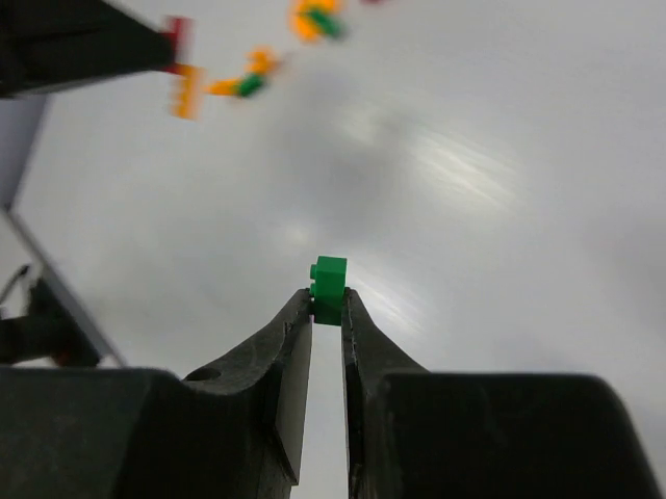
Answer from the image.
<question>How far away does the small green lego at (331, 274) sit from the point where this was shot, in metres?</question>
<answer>The small green lego at (331, 274) sits about 0.137 metres away.</answer>
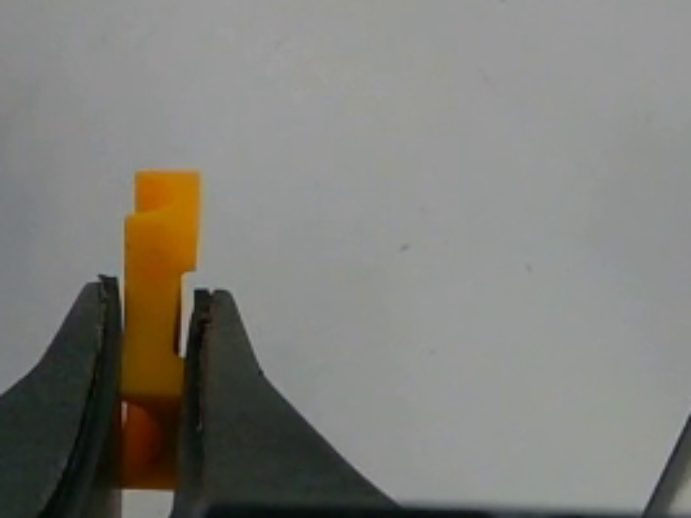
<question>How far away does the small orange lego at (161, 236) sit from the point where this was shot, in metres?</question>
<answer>The small orange lego at (161, 236) sits about 0.133 metres away.</answer>
